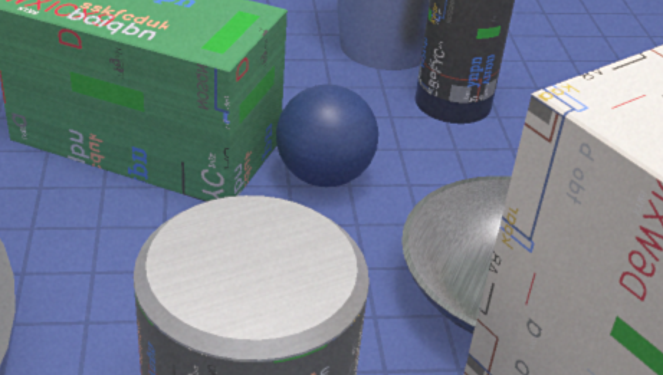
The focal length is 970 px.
Could you figure out which of pixel (x=2, y=309) and the box @ (x=655, y=293) is farther away? pixel (x=2, y=309)
How much distance separates the camera from the can @ (x=248, y=367), in inches? 11
Camera-to-ball @ (x=327, y=135) range, in inches? 19
Report the depth value at pixel (x=137, y=119). [inches] 19
